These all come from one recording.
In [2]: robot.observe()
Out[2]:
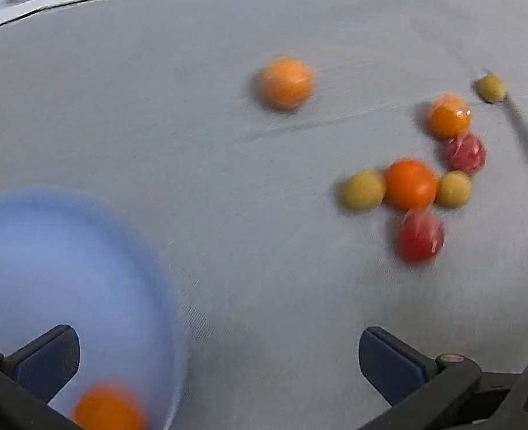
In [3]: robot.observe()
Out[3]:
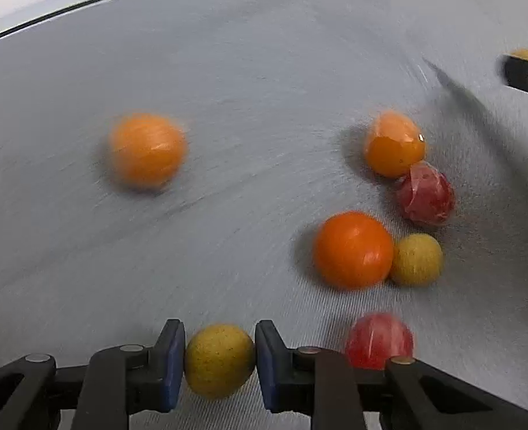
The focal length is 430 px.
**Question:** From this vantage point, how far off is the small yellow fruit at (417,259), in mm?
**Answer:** approx. 190 mm

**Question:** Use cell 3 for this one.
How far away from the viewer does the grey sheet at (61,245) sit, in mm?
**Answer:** approx. 193 mm

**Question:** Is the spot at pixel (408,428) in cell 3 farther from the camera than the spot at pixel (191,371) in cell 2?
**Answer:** nope

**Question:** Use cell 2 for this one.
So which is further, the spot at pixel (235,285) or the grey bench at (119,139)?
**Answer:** the grey bench at (119,139)

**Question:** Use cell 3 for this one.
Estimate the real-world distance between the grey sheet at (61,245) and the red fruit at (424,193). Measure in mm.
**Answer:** approx. 182 mm

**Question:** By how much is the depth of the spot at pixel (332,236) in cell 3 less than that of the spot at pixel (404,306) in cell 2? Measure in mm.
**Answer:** 66 mm

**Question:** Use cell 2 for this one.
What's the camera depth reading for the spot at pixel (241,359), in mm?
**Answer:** approx. 231 mm

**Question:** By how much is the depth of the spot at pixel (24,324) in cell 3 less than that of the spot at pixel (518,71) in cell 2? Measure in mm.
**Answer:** 206 mm

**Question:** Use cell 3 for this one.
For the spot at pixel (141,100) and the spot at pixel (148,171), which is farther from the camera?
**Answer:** the spot at pixel (141,100)

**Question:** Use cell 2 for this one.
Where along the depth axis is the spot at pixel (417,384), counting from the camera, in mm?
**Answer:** approx. 99 mm

